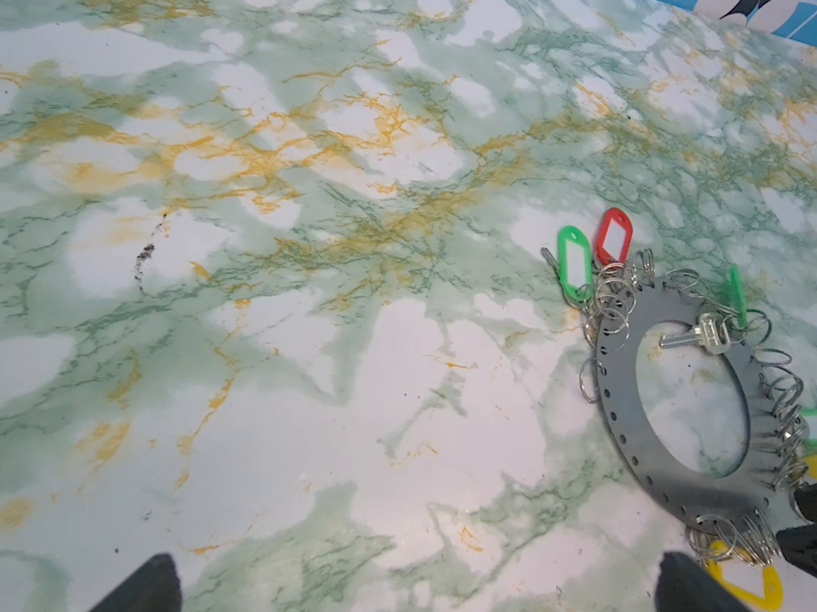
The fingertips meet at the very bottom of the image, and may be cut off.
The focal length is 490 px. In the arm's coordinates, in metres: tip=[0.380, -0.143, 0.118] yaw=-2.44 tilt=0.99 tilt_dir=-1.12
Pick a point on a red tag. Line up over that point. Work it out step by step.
Red tag: pixel (615, 228)
Going straight down, the gripper lands at: (307, 575)
Offset right in the image ≈ 0.179 m
Offset up in the image ≈ 0.185 m
Image right, in the arm's axes = (cos(yaw), sin(yaw)) = (cos(-2.44), sin(-2.44)) = (-0.764, -0.645)
Image up, in the arm's axes = (-sin(yaw), cos(yaw)) = (0.645, -0.764)
Move = offset right · image right + offset up · image up = 0.179 · (-0.764, -0.645) + 0.185 · (0.645, -0.764) = (-0.017, -0.257) m
Target = tip + move = (0.380, -0.143) + (-0.017, -0.257) = (0.363, -0.400) m
Distance to move = √((-0.017)² + (-0.257)²) = 0.258 m
Lined up already (within 0.02 m)? 0.258 ≥ 0.02, so no
